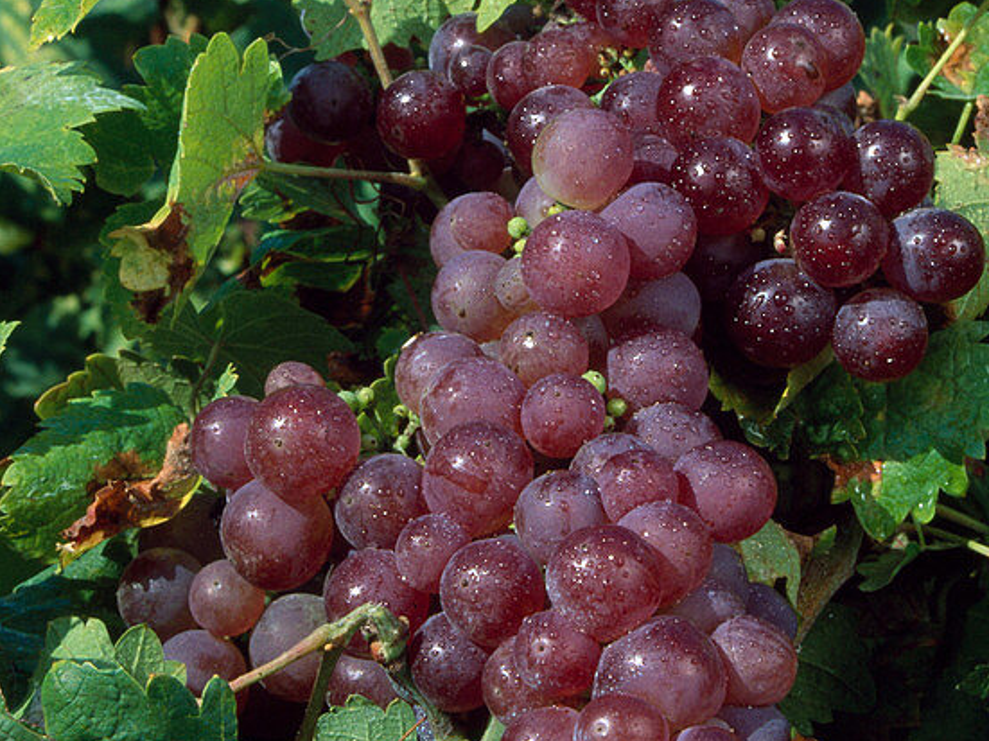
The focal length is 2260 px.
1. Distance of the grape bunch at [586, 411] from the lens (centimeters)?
38.4 centimetres
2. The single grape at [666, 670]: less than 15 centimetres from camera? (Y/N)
N
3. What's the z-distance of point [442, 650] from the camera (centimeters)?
37.5 centimetres
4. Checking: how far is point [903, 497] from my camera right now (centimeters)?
39.0 centimetres
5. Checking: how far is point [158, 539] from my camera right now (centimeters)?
42.9 centimetres
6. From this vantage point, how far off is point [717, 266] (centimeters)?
41.1 centimetres
